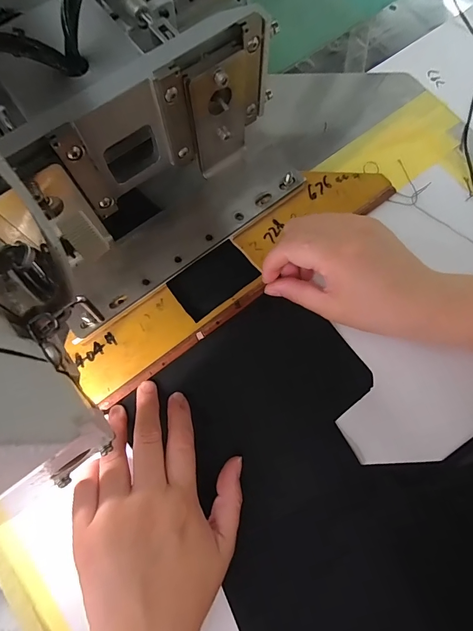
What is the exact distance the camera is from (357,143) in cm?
31.9

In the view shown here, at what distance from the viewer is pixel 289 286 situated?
272 mm

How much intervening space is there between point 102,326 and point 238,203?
5.69 inches

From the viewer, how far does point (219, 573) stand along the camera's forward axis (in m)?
0.217

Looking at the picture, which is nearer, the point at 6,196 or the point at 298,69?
the point at 6,196

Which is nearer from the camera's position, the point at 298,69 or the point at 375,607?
the point at 375,607

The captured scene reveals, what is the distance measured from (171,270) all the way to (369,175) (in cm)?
18.7

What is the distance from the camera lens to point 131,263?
283 mm

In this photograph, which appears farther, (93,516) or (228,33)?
(228,33)

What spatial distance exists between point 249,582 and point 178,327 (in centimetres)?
18.2

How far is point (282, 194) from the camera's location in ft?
0.983

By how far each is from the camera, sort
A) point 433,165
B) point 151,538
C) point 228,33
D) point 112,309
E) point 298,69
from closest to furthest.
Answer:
point 151,538 → point 228,33 → point 112,309 → point 433,165 → point 298,69

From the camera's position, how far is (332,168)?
317mm

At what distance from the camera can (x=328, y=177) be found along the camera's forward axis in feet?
1.018

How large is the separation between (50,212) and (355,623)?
0.331m

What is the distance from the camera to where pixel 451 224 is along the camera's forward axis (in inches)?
12.12

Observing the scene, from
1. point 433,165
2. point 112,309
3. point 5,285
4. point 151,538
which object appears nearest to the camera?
point 5,285

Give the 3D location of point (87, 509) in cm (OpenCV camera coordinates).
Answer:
(-8.3, 10.8, 20.3)

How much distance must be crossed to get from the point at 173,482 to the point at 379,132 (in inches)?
12.88

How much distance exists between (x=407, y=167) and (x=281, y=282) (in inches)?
6.45

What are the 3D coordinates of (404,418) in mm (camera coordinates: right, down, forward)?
(125, 76, 269)

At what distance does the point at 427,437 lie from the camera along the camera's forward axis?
264 mm

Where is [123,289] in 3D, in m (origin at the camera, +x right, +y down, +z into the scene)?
(-0.087, -0.020, 0.278)
